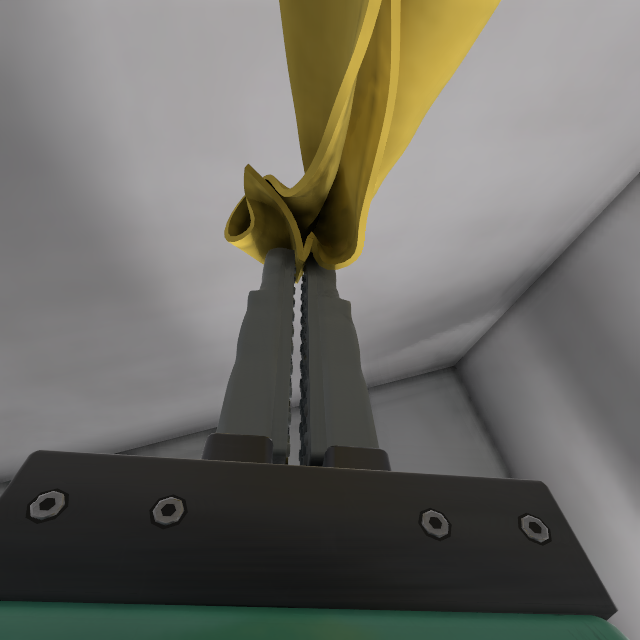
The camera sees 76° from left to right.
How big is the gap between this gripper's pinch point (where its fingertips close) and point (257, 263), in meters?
0.447

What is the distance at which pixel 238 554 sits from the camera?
51 millimetres

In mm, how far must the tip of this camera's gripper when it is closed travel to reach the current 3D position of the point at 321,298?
41

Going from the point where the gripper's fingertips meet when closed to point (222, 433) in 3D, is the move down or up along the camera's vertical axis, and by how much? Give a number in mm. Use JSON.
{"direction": "down", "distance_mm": 42}

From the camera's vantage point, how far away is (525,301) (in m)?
1.017

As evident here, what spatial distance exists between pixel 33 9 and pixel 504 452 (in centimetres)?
134.2

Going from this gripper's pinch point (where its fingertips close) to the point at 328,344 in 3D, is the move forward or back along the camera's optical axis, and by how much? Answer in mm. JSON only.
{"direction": "back", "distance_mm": 59}

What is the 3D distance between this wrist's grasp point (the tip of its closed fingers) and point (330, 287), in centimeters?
3.3

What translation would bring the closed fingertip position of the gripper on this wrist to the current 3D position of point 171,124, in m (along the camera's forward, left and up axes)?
(0.220, 0.133, 0.165)

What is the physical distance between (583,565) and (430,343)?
43.32 inches

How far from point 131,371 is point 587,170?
0.860 meters

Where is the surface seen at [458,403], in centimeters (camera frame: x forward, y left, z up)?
(130.8, -44.7, -26.9)

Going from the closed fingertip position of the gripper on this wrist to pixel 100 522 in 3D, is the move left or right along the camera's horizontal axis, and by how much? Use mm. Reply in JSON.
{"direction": "left", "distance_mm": 19}

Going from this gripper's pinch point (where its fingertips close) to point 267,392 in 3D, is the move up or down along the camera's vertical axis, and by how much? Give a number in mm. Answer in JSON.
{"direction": "down", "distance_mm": 37}

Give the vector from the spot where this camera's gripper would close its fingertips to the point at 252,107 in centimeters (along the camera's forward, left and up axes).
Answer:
(23.0, 5.7, 18.7)

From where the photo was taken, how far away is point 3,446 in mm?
857

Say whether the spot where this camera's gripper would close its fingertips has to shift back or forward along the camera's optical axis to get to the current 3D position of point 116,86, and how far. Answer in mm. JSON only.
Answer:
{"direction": "forward", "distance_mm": 178}

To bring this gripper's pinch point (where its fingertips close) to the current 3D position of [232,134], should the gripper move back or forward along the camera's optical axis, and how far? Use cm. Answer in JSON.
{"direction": "forward", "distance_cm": 24.8}

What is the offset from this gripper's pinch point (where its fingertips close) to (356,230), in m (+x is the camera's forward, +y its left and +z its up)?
(-0.029, -0.021, 0.009)

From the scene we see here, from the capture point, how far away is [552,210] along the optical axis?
0.727 metres
